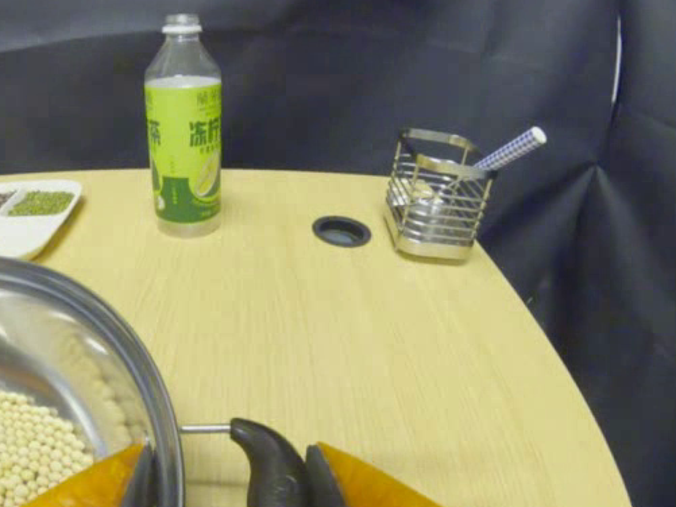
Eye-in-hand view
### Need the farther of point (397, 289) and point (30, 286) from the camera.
Point (397, 289)

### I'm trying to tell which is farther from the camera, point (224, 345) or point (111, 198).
Point (111, 198)

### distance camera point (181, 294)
0.302 m

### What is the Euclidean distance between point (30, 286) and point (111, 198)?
0.269 m

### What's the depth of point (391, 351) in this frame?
0.284 m

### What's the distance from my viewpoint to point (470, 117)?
0.666 m

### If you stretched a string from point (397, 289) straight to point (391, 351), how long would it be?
0.077 m

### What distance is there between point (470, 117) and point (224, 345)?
0.593 m

